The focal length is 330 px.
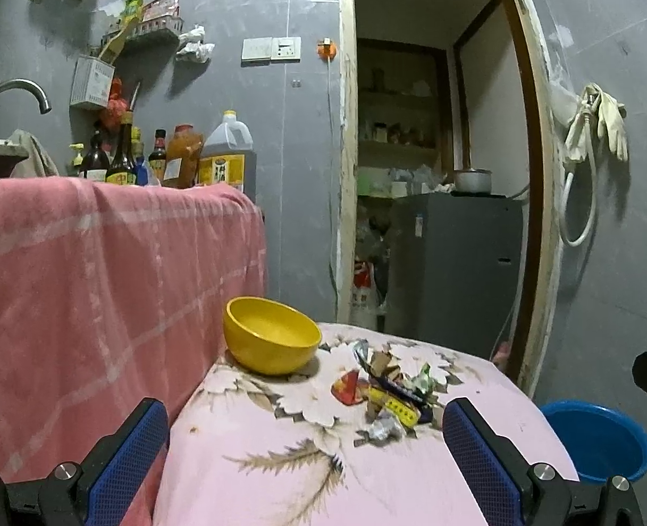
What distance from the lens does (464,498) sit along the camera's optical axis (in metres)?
0.209

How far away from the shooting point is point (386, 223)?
179.8 cm

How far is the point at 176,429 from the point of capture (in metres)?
0.276

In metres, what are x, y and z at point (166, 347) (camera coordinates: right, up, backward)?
(-0.156, -0.080, -0.289)

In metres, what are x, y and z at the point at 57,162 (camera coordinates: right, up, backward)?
(-0.677, 0.294, -0.612)

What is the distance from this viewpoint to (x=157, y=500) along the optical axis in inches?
7.21

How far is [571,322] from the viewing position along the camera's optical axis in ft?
2.936

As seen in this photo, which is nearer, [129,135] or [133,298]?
[133,298]

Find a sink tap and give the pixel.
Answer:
[10,84]

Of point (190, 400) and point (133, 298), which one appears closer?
point (133, 298)

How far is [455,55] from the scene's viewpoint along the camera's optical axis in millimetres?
1841

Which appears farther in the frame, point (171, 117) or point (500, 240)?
point (500, 240)

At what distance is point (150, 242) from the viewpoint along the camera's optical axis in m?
0.254

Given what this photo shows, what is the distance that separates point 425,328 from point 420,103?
159.8cm

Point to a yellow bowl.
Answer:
(271, 335)

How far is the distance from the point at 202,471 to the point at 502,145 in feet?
5.949

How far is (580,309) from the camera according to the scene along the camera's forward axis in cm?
85.3

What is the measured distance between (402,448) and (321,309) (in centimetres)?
63.8

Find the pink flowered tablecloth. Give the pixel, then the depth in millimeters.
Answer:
[327, 524], 186 millimeters

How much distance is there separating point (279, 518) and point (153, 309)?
206 millimetres
